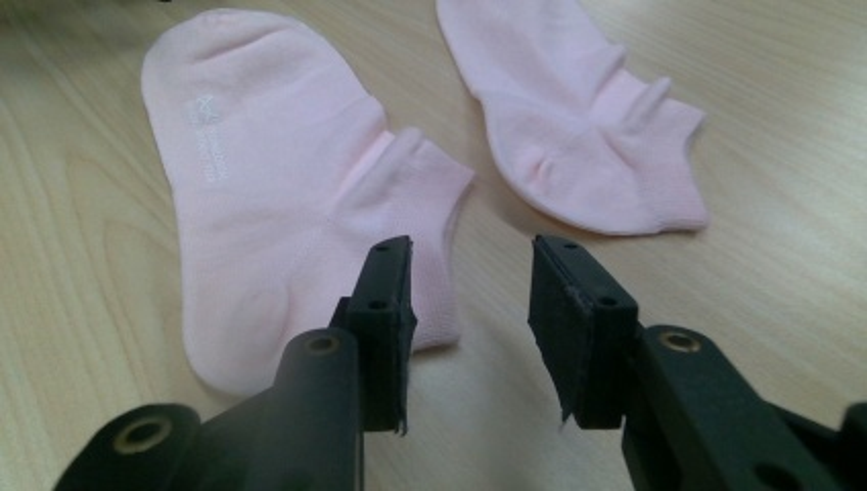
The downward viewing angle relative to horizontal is 55 deg.
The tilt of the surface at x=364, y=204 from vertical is 78 deg.
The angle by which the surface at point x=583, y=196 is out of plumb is 89 deg.
